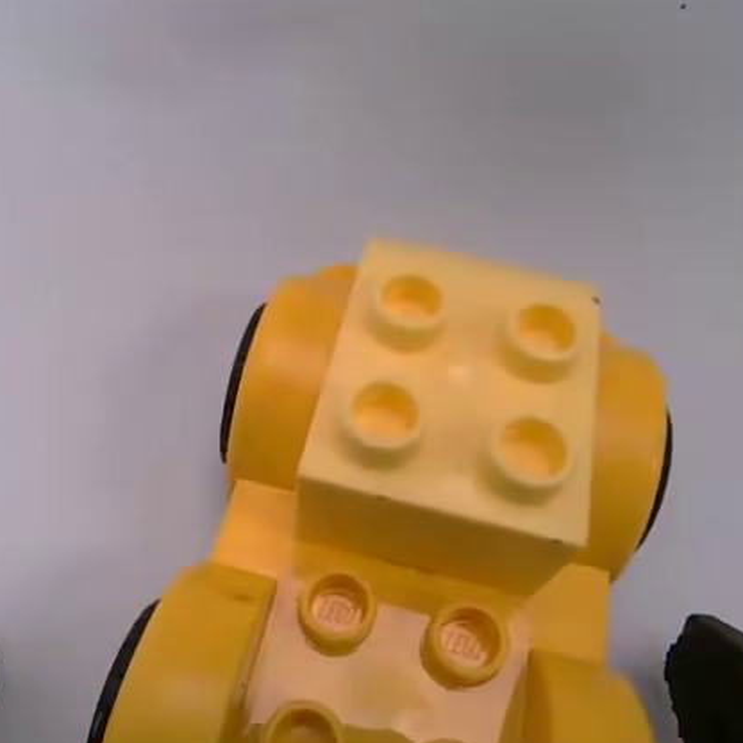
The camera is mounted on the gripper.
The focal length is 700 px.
Input: Relative to my fingertips, how far to the side is the light yellow block near (459,386)?
Output: right 1.5cm
Input: For alignment with the car near (359,572), how should the TCP move across and up or down in its own frame?
Output: right 0.4cm / up 1.6cm
Input: On the wrist camera, does the arm need to shift up or down to be pointed dead at the light yellow block near (459,386)?
A: down B: up
Output: B
